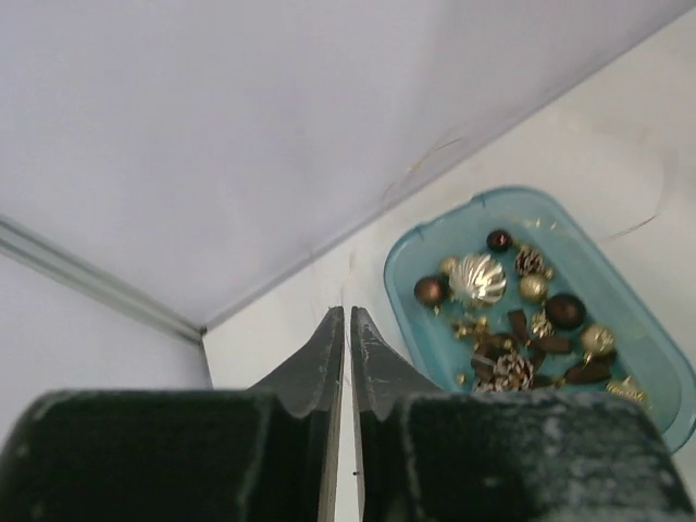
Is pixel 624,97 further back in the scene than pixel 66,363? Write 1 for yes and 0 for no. 1
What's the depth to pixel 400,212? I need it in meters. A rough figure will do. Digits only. 0.75
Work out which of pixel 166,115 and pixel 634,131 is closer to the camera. pixel 166,115
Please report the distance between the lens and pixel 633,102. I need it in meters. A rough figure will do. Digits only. 0.67
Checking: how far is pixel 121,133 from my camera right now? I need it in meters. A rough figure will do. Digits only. 0.52
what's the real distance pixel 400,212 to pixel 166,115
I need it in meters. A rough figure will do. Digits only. 0.40
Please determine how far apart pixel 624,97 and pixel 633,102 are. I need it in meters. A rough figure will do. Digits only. 0.02
